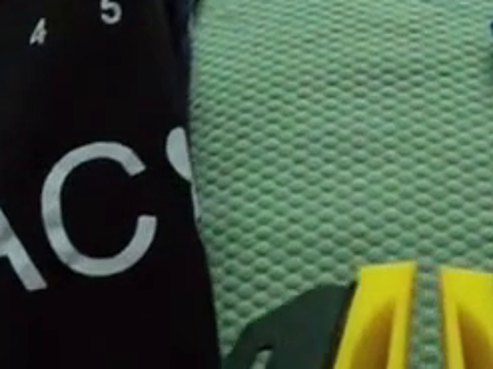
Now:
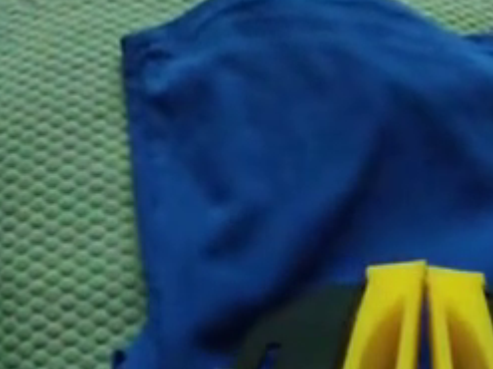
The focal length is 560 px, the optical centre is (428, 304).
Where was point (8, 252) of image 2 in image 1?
[237, 199]
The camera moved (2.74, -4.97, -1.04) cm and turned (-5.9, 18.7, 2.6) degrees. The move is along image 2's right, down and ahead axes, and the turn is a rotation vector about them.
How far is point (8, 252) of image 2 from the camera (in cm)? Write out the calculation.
In image 1: (237, 199)
Lens distortion: too large to triangulate
Estimated depth ≈ 24.6 cm
